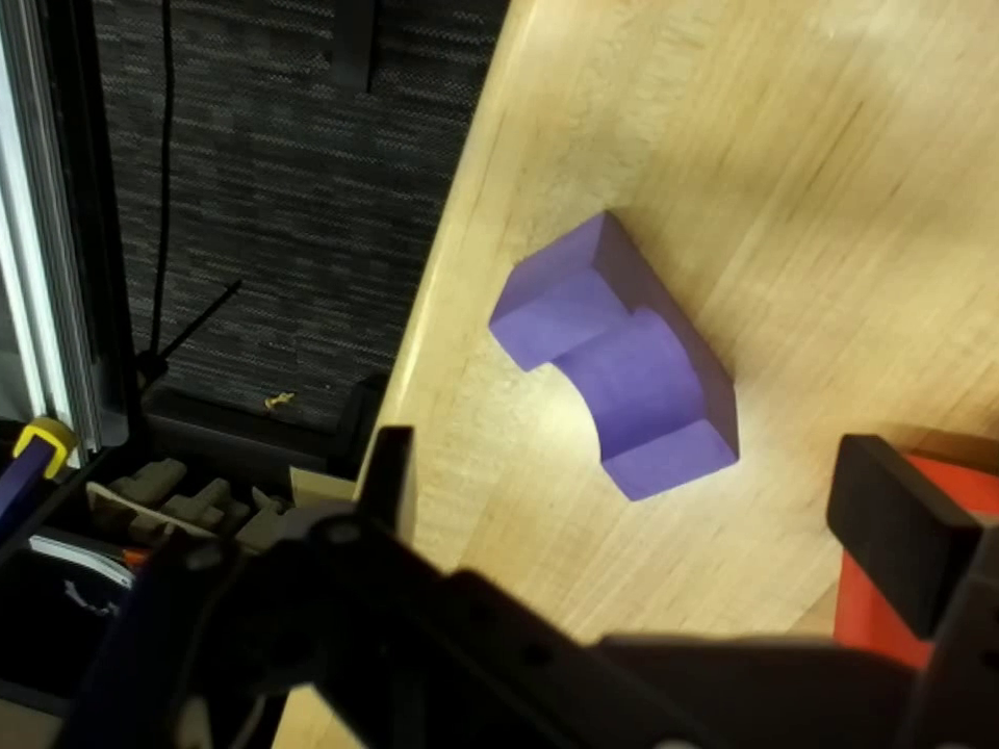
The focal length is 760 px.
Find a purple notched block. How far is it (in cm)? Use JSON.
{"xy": [590, 318], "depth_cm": 20.7}
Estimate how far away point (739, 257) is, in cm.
22.8
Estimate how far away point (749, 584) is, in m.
0.303
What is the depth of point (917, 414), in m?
0.243
